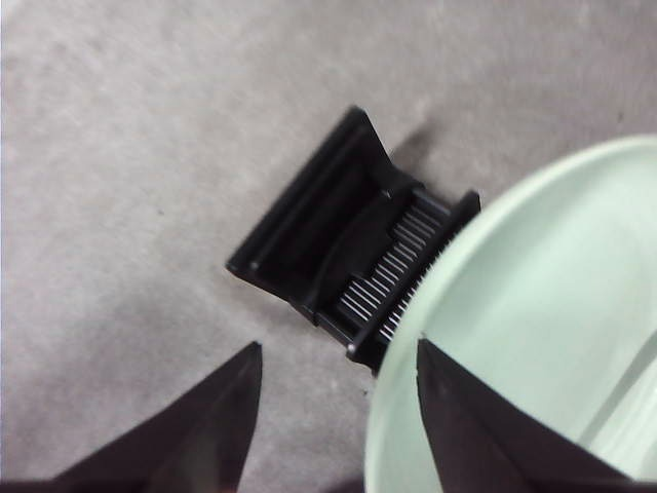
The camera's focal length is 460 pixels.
what depth is the green plate located at (534,309) at
In centimeters, please. Digits only.
Answer: 16.8
what's the forward distance to the rack located at (319,236) from the fingertips along the approach axis
In centimeters, please. Digits only.
Answer: 15.3
how far left-right is the green plate located at (534,309) relative to the hand
In centimeters, please.
Answer: right: 7.1
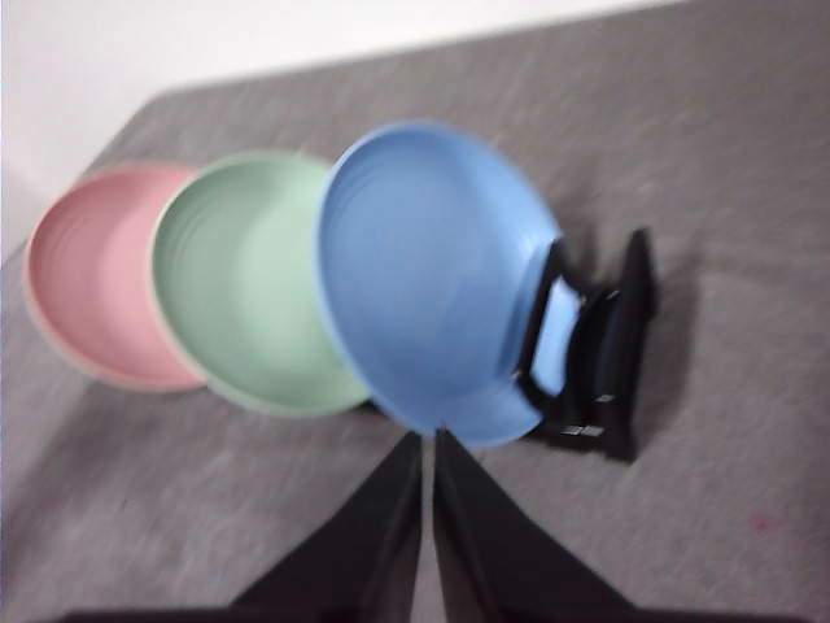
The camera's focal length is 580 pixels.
what depth is the blue plate located at (435,280) at
In centimeters, please. Digits only.
Answer: 37.5
how far left-right is the blue plate located at (435,280) relative to the hand
In centimeters, please.
Answer: right: 0.6
